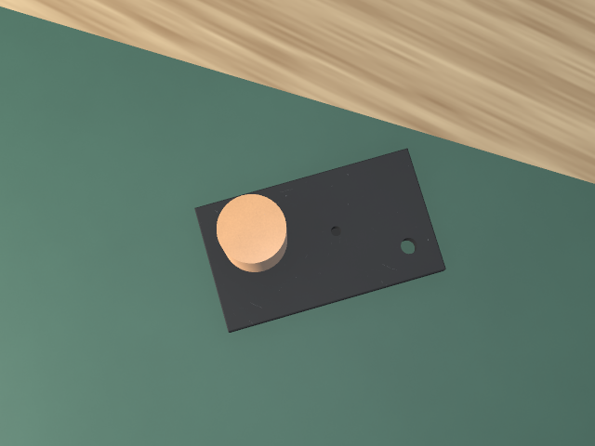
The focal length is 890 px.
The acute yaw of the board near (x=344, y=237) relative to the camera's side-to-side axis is 16 deg.
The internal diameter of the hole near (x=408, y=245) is 0.8 centimetres.
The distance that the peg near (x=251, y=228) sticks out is 3.6 centimetres.
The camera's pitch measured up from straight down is 10 deg.
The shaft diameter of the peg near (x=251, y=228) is 3.2 centimetres.
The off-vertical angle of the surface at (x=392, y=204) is 90 deg.
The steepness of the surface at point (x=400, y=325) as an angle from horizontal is 0 deg.
